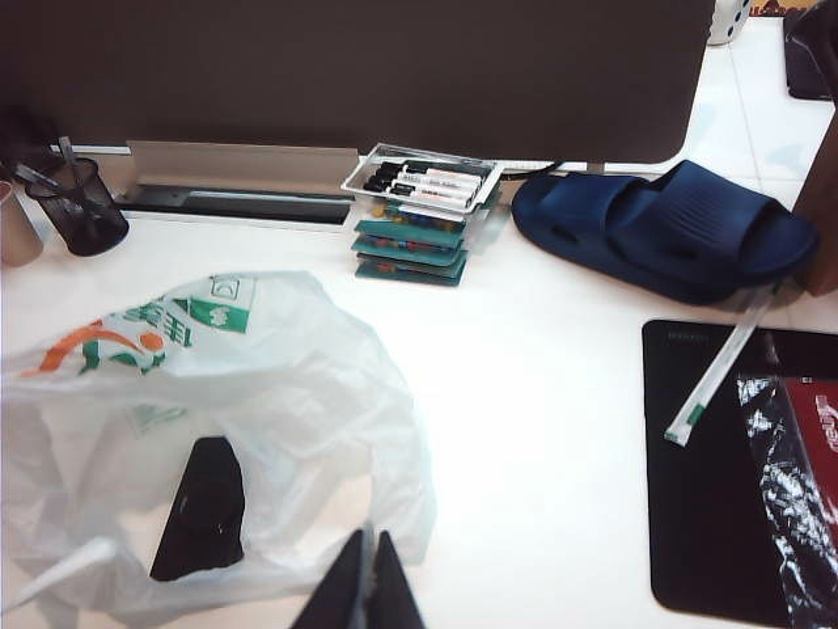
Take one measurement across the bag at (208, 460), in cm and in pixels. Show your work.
Real size: about 25.1 cm
Edges: (178, 289), (233, 600)
Apparent size = sqrt((233 - 178)^2 + (600 - 289)^2) = 316 px
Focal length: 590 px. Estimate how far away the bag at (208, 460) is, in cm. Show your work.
Depth = focal length * real size / apparent size = 590 * 25.1 / 316 = 46.9 cm
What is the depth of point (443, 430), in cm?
55.9
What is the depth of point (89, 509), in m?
0.534
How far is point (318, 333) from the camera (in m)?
0.513
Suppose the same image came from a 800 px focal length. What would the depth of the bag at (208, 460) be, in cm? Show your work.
Depth = focal length * real size / apparent size = 800 * 25.1 / 316 = 63.5 cm
